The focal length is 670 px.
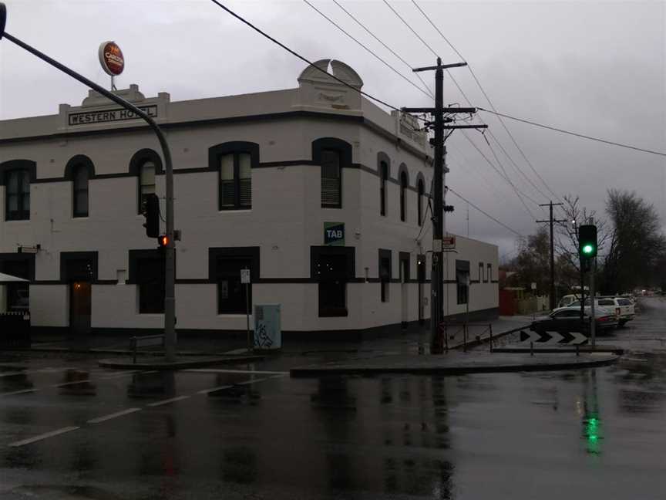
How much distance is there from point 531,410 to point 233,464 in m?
5.61

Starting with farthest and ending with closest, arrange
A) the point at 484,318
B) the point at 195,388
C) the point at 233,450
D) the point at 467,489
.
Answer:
the point at 484,318, the point at 195,388, the point at 233,450, the point at 467,489

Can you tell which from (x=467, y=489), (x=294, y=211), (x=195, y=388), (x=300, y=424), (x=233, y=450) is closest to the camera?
(x=467, y=489)

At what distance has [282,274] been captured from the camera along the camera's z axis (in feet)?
82.7

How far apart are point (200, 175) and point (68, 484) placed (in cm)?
2037

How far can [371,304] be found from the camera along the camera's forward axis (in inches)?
1047

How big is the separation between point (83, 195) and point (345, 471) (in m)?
24.5

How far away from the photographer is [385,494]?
655 cm

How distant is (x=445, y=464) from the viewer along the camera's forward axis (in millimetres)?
7648

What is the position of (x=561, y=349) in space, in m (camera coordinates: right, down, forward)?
(7.44, 3.25, 21.69)

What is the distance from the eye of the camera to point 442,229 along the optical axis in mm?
20172

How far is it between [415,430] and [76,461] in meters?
4.53

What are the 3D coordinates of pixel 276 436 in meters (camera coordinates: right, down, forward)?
(-0.79, 2.59, 9.26)

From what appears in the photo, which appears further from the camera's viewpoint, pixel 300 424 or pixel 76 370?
pixel 76 370

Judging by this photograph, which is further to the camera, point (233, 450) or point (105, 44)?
point (105, 44)

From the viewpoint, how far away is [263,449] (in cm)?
848

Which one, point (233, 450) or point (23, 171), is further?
point (23, 171)

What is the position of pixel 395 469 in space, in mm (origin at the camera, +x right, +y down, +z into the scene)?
(692, 2445, 7430)

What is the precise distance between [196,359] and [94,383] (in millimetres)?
4521

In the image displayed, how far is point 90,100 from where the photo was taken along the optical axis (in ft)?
94.0

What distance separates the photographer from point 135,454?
833 cm

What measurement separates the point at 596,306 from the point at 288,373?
2315 cm

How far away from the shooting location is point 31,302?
29.2 metres
